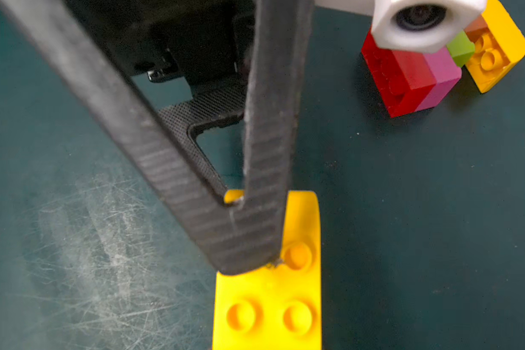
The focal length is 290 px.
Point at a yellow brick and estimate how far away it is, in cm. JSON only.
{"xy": [267, 302], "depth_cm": 8.9}
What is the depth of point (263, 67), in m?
0.063
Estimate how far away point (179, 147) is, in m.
0.068
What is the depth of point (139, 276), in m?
0.187
